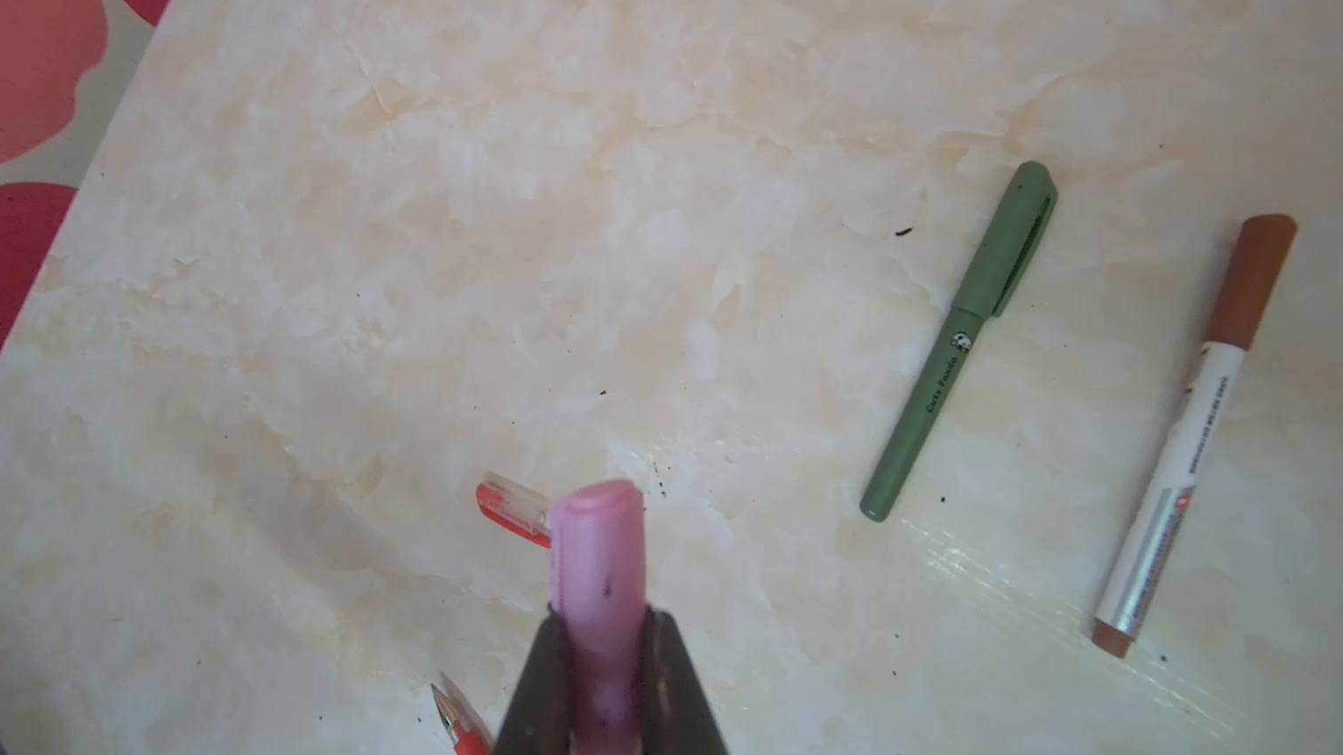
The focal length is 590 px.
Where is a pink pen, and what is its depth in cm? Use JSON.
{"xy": [597, 515], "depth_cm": 8.6}
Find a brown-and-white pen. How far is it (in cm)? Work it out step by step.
Location: (1267, 233)
Edges: (1105, 650), (1274, 214)
Apparent span = √((1274 - 1105)² + (650 - 214)²) = 468 px
Real span ≈ 14.3 cm
Depth = focal length · real span / apparent span = 590 · 14.3 / 468 = 18.0 cm
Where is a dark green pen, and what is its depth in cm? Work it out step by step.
Location: (1027, 203)
Edges: (876, 520), (1045, 167)
Apparent span = √((1045 - 876)² + (520 - 167)²) = 391 px
Real span ≈ 13.7 cm
Depth = focal length · real span / apparent span = 590 · 13.7 / 391 = 20.7 cm
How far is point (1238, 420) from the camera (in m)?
0.194
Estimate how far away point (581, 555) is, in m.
0.085
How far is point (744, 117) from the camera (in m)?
0.277
